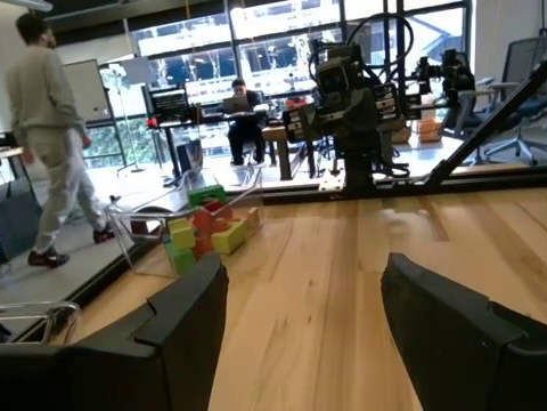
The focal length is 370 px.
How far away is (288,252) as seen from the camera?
1.869 ft

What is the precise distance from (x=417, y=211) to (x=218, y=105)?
3.95 meters

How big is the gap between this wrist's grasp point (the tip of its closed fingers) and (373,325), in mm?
302

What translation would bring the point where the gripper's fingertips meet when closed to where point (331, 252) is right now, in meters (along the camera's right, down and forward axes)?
(0.077, 0.050, 0.440)

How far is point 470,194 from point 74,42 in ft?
17.30

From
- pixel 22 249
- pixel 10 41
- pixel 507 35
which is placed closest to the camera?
pixel 22 249

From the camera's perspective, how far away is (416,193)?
2.391ft

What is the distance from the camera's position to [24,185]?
3311 mm

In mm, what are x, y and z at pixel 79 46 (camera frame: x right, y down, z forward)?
(-2457, -2008, 4614)

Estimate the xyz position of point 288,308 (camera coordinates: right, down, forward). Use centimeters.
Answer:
(1.8, 12.0, 42.9)

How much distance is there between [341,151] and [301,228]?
194mm

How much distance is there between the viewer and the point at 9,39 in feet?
14.27

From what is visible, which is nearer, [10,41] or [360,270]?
[360,270]

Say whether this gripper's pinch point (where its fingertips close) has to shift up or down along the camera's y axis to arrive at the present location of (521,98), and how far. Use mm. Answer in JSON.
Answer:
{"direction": "up", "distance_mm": 204}

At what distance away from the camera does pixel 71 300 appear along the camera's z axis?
1.588 ft

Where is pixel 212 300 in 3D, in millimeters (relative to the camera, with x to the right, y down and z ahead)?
(-14, 22, 86)

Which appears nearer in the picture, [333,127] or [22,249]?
[333,127]

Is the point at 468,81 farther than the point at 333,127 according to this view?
Yes

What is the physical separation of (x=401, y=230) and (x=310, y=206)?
218 millimetres

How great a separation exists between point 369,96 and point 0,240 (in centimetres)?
330.4

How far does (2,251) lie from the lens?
9.426ft

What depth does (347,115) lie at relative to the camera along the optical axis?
541 millimetres

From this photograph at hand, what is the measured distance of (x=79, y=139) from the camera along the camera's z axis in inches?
101.62

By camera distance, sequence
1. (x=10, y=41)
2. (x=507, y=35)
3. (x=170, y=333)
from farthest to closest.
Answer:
(x=10, y=41), (x=507, y=35), (x=170, y=333)

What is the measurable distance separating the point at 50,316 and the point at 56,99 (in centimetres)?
243.8

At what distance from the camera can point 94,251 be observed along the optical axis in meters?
2.86

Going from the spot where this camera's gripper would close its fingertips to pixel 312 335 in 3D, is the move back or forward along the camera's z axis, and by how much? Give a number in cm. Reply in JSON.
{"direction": "forward", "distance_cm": 26.9}
